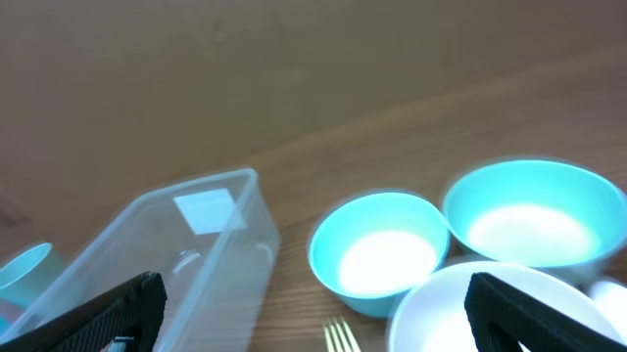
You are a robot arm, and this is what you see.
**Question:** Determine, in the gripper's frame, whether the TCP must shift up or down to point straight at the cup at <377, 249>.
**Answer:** down

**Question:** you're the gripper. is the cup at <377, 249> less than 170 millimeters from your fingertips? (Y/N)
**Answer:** N

